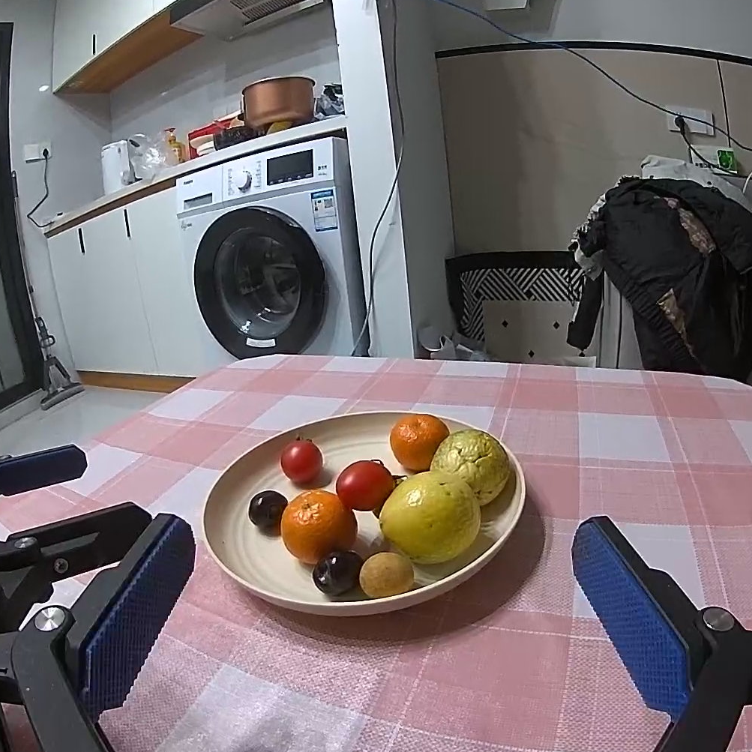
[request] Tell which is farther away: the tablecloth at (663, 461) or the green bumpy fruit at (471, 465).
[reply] The tablecloth
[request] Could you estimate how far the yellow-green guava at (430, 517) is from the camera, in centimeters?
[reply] 21.2 cm
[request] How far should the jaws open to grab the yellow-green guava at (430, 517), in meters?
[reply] 0.049 m
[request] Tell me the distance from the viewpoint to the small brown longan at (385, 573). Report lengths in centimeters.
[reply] 20.3 cm
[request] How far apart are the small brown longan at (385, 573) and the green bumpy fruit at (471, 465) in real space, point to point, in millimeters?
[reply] 82 mm
